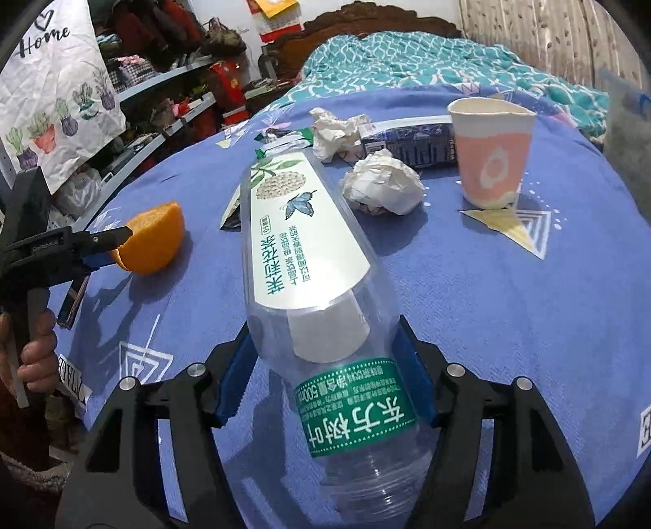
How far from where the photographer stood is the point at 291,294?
0.10m

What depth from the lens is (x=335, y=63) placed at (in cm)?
133.2

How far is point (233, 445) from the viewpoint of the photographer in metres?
0.10

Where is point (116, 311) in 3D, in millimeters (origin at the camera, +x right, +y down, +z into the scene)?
(-226, 53, 197)

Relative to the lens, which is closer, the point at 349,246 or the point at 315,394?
the point at 315,394

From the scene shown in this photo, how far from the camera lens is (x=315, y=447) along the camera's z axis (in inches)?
2.87

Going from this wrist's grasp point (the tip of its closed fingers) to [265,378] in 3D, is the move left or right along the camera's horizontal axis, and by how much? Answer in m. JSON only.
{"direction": "left", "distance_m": 0.036}

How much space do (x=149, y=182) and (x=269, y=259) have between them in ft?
1.79

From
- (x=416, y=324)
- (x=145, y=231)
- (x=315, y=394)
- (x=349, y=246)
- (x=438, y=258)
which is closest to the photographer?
(x=315, y=394)

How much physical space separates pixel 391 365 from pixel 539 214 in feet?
0.64

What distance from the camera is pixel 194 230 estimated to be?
0.25 m

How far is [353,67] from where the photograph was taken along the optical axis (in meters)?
1.07

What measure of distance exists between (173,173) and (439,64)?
4.345 feet

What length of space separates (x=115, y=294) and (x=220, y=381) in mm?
255

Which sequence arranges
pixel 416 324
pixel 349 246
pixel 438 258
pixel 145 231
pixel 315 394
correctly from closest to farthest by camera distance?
pixel 315 394 → pixel 349 246 → pixel 416 324 → pixel 438 258 → pixel 145 231

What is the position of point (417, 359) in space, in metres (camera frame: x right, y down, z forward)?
(0.033, 0.034, 0.081)

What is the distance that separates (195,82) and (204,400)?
2.29m

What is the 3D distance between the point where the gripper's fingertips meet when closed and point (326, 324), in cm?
4.3

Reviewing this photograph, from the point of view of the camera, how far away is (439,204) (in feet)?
0.63

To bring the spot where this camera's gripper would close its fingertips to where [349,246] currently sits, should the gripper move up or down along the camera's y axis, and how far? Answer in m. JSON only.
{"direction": "up", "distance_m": 0.043}

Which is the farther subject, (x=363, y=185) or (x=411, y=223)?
(x=411, y=223)

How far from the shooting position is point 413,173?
0.16 metres

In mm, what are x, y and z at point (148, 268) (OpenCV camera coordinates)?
(-167, 6, 195)

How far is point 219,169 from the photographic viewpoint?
36.3 cm

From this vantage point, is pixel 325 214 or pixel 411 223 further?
pixel 411 223

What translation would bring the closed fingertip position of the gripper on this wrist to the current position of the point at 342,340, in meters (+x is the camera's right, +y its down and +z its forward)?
(0.005, -0.008, -0.041)

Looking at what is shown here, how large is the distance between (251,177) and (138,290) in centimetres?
17.5
